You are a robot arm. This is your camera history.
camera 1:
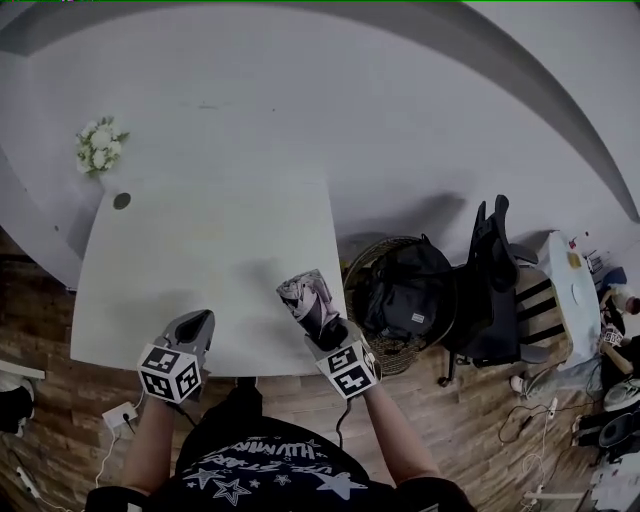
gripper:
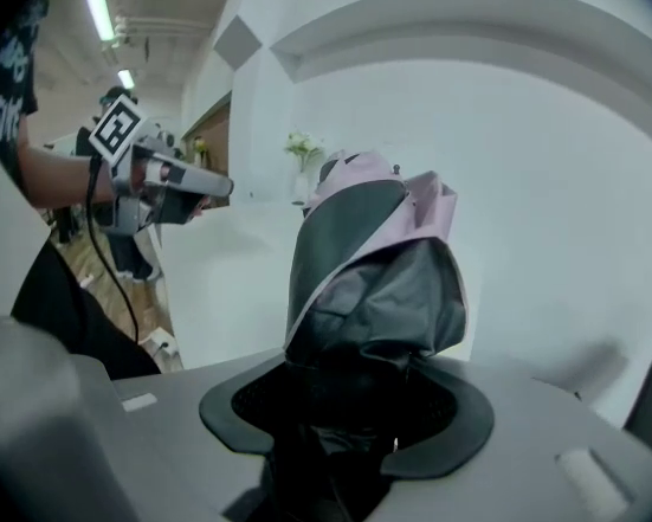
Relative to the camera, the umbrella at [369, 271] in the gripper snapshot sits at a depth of 8.4 centimetres.
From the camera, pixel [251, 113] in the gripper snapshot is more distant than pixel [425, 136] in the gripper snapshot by 25.9 centimetres.
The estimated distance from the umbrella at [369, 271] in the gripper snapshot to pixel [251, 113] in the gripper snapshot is 95.3 centimetres.
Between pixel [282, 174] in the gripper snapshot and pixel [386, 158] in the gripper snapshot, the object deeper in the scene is pixel [282, 174] in the gripper snapshot.
